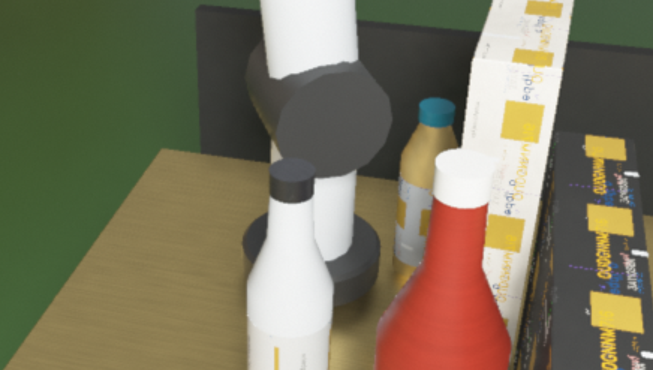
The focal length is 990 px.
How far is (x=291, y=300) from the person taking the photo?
663mm

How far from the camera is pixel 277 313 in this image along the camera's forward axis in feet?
2.187

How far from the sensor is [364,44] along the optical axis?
118.0cm

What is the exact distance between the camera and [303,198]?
0.637m

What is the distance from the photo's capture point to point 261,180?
3.494 ft

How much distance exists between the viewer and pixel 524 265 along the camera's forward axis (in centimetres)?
69.5

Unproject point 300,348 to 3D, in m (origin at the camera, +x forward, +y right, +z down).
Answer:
(0.683, -0.018, 0.113)

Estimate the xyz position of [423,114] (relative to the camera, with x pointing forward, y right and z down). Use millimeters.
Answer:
(854, 81, -60)

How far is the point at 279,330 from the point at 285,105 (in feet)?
0.619

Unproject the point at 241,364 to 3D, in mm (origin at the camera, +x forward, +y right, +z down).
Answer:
(819, -70, 149)

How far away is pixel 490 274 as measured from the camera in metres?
0.706

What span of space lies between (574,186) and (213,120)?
2.275 feet

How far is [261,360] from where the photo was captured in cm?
69.6

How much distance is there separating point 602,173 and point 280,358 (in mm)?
250

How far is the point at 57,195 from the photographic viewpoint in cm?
242.4
